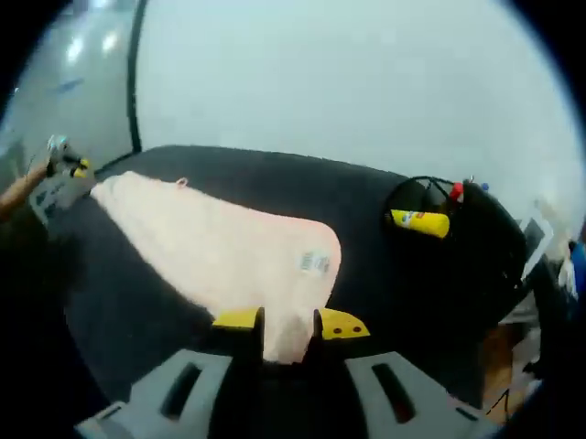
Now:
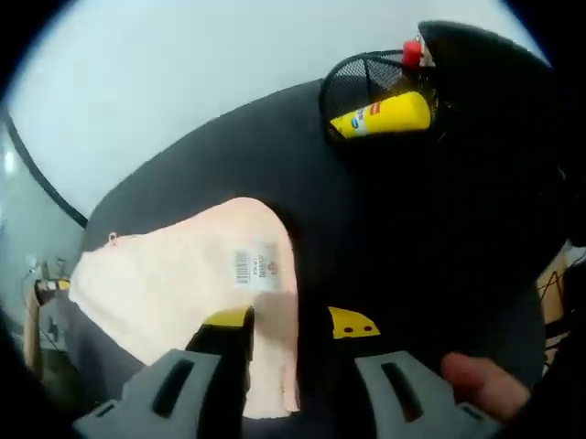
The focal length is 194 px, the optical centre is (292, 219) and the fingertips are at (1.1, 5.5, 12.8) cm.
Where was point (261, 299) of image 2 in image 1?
[313, 281]
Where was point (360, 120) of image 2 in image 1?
[408, 218]
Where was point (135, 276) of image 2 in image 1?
[197, 223]
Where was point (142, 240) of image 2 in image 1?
[217, 203]
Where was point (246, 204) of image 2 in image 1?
[322, 228]
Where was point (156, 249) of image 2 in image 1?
[232, 216]
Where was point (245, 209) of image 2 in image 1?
[320, 232]
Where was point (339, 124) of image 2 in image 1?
[395, 214]
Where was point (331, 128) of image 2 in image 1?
[389, 214]
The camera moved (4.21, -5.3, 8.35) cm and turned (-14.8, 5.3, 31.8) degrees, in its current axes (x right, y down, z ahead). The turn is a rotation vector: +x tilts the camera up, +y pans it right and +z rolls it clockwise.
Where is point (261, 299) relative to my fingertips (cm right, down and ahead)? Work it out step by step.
In image 1: (313, 281)
Lens distortion: small
Without the rotation = (313, 281) rotated by (14.8, -5.3, -31.8) degrees = (310, 217)
Parallax in y = 217 − 299 = -82 px
Pixels from centre = 217 − 219 = -2 px
Depth = (focal length × move down − pixels from centre × move ahead) ÷ parallax = (194 × (-5.3) − (-2) × 8.35) ÷ (-82) = (-1028.2 − (-16.7)) ÷ (-82) = -1011.5 ÷ (-82) = 12.3 cm
Right of the camera ≈ -2.1 cm
Down from the camera ≈ 5.5 cm
From the fingertips = (right, down, depth) − fingertips = (-2.1, 5.5, 12.3) − (1.1, 5.5, 12.8) = (-3.2, 0.0, -0.5) cm
If I closed now, would that point be between the fingertips? maybe
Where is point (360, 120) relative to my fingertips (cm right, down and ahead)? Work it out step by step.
In image 1: (408, 218)
Lens distortion: too large to triangulate
Depth by eye ≈ 14.4 cm
Right of the camera ≈ 5.9 cm
Down from the camera ≈ -8.5 cm
From the fingertips = (right, down, depth) − fingertips = (5.9, -8.5, 14.4) − (1.1, 5.5, 12.8) = (4.8, -14.0, 1.6) cm
If I closed now, would that point be between the fingertips? no
